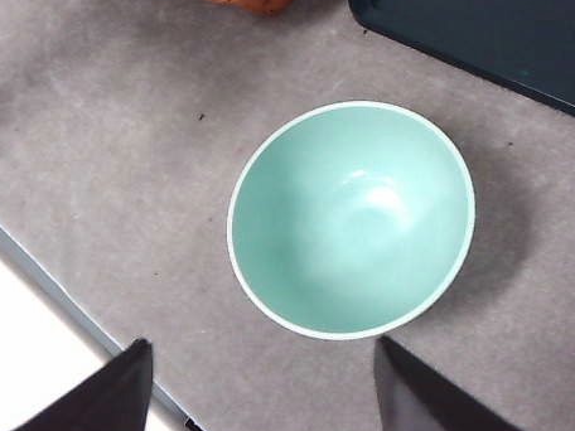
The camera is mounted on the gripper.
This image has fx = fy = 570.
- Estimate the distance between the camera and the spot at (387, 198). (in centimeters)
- In camera coordinates, the spot at (387, 198) has a depth of 32 centimeters.
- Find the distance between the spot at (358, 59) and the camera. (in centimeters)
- From the lens, the spot at (358, 59) is about 36 centimeters away.
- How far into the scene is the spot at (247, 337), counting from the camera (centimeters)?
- The spot at (247, 337) has a depth from the camera of 33 centimeters.
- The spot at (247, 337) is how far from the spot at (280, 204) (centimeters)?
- Straight-line distance, the spot at (280, 204) to the spot at (247, 337): 8 centimeters.
